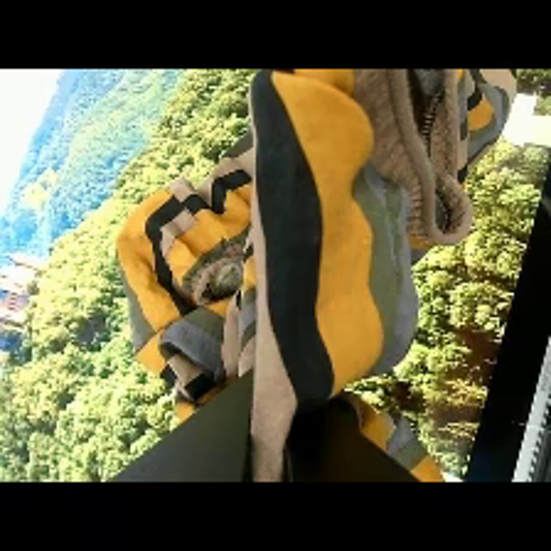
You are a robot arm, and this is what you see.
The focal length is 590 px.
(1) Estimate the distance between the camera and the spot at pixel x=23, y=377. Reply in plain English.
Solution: The spot at pixel x=23, y=377 sits 55.3 cm from the camera.
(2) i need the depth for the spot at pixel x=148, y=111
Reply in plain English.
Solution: The range from the camera to the spot at pixel x=148, y=111 is 57.9 cm.
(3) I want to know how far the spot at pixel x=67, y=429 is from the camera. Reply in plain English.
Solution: The spot at pixel x=67, y=429 has a depth from the camera of 53.4 cm.
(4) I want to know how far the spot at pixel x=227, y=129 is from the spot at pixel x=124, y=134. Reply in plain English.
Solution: Measured in 3D, the distance from the spot at pixel x=227, y=129 to the spot at pixel x=124, y=134 is 10.7 cm.
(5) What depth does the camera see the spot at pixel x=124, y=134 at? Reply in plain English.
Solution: The spot at pixel x=124, y=134 sits 58.1 cm from the camera.
